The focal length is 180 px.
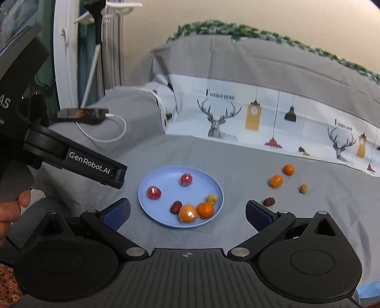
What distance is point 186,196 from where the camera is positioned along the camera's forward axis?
42.6 cm

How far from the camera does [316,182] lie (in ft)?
1.575

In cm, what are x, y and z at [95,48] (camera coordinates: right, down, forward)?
(-44.7, -53.6, 64.7)

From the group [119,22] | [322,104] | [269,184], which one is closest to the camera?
[269,184]

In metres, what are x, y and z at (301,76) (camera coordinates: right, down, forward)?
(0.486, -0.355, 0.591)

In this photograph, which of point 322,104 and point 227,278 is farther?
point 322,104

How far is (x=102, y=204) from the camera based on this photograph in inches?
13.72

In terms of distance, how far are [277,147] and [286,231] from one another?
671 millimetres

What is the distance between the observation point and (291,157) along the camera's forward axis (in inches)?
23.82

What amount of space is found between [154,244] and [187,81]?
65.0 centimetres

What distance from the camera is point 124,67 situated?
3.340 ft

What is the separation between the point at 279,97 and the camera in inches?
25.66

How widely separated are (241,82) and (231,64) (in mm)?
89

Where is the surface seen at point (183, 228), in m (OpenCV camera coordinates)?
(-0.009, 0.140, 0.341)

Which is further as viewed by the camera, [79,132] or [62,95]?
[62,95]

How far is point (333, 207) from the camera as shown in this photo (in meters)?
0.385

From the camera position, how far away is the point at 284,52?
59.1 cm

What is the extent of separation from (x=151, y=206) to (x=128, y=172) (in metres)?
0.131

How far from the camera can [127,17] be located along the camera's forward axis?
826 mm

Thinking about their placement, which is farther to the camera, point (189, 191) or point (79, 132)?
point (189, 191)

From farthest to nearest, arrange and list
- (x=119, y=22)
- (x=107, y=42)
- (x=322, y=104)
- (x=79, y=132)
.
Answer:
(x=119, y=22), (x=107, y=42), (x=322, y=104), (x=79, y=132)

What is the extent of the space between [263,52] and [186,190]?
0.653 meters

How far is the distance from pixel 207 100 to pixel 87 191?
601mm
